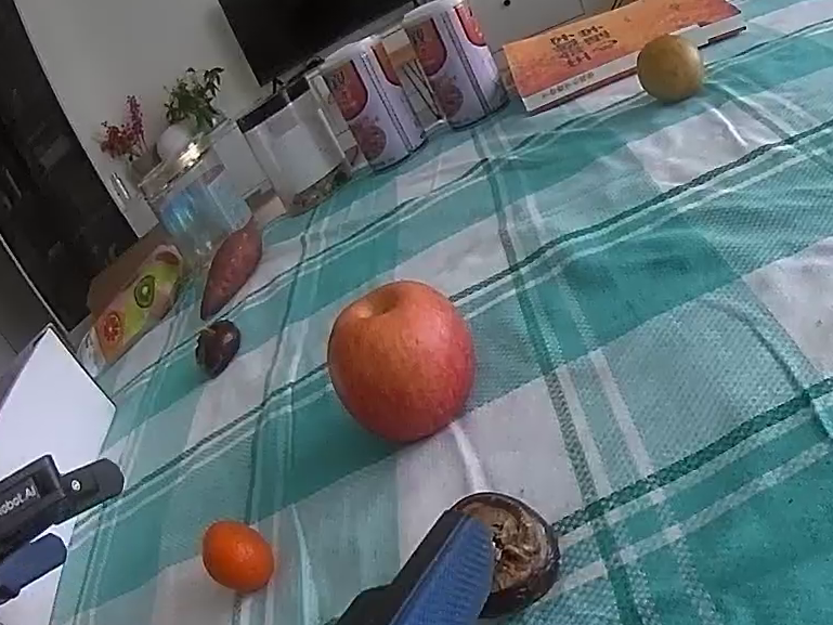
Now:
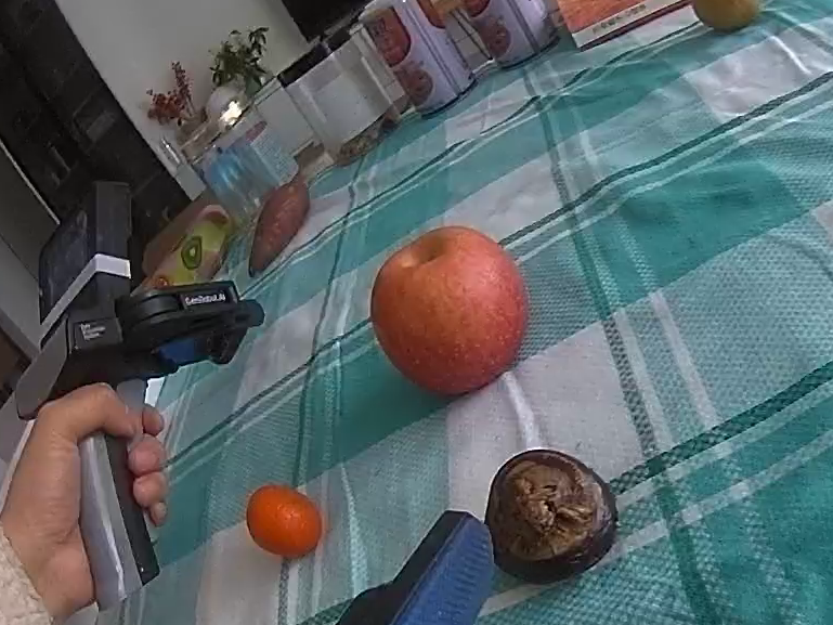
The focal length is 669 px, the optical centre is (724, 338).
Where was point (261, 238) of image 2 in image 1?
[214, 283]
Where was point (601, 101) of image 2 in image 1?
[548, 166]
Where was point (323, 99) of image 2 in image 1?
[279, 146]
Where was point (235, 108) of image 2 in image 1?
[194, 150]
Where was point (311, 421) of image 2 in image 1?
[263, 463]
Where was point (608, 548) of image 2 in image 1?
[550, 585]
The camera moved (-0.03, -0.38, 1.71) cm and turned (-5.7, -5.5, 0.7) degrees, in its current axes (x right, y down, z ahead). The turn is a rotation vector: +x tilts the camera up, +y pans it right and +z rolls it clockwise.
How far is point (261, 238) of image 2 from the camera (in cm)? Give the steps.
In image 1: (214, 283)
Lens distortion: too large to triangulate
Depth ≈ 43.8 cm
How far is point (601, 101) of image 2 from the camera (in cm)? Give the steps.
In image 1: (548, 166)
Lens distortion: too large to triangulate
Depth ≈ 40.4 cm
